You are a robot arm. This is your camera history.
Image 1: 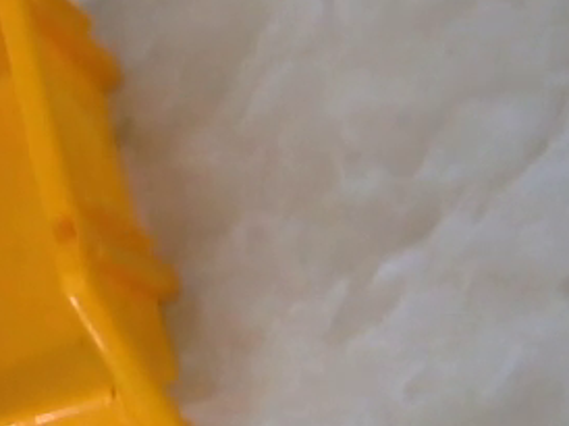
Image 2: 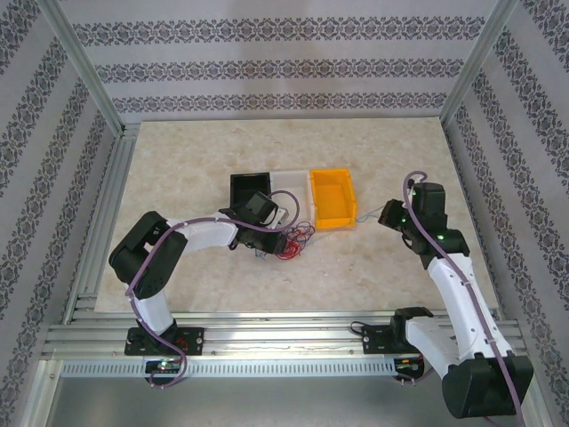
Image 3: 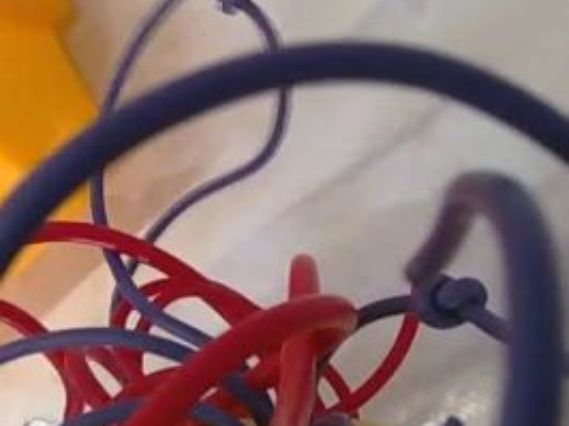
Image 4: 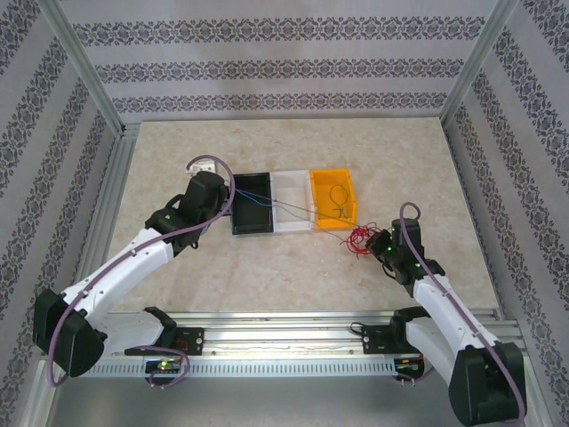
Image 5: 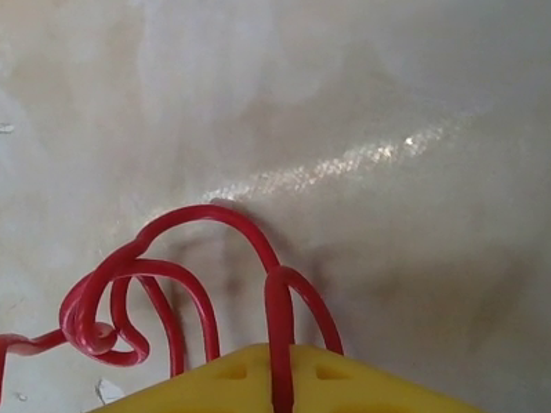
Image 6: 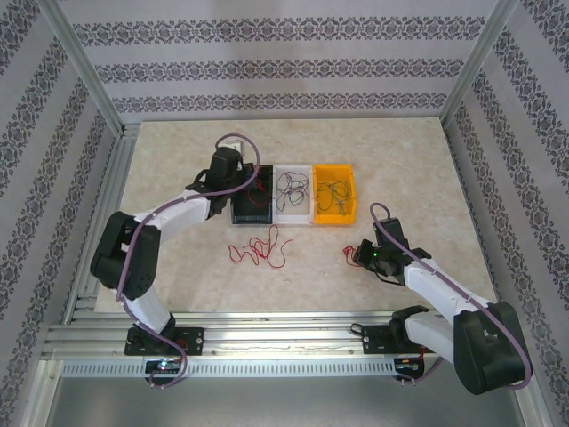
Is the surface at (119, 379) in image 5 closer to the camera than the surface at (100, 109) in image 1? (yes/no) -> yes
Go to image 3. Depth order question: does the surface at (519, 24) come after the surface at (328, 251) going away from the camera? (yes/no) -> no
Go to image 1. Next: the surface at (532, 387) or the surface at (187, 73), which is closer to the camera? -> the surface at (532, 387)
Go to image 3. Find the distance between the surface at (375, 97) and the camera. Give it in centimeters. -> approx. 14.8 centimeters
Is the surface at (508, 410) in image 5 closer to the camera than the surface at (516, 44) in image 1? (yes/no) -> yes
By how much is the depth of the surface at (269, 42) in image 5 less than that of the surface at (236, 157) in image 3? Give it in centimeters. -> 6.7 centimeters
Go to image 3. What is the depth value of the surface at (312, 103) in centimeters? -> approx. 15.5 centimeters
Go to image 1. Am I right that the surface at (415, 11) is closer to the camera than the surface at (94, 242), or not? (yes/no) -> no
